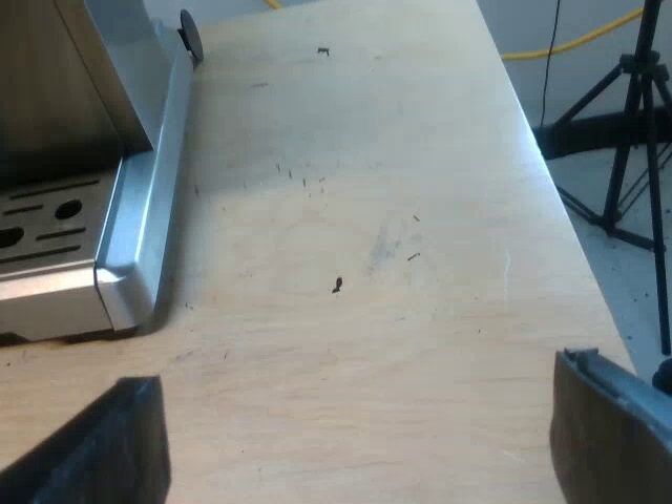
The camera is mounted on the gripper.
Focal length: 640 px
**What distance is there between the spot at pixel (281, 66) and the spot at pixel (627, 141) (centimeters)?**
85.9 centimeters

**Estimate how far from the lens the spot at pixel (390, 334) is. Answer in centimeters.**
40.2 centimeters

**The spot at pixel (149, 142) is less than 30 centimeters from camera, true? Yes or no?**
No

